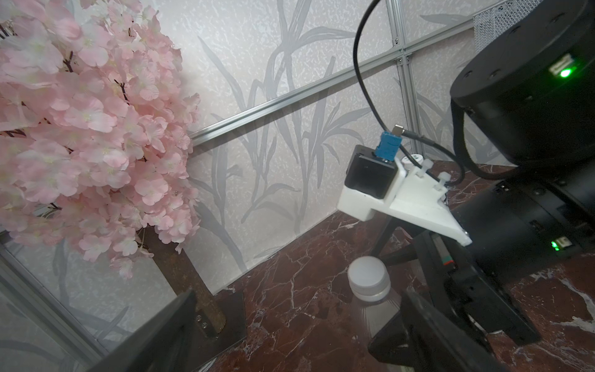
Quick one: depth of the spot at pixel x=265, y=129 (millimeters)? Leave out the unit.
627
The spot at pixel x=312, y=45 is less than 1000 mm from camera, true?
yep
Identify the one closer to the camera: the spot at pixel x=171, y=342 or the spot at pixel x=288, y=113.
spot at pixel x=171, y=342
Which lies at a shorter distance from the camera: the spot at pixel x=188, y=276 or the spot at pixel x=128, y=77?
spot at pixel x=128, y=77
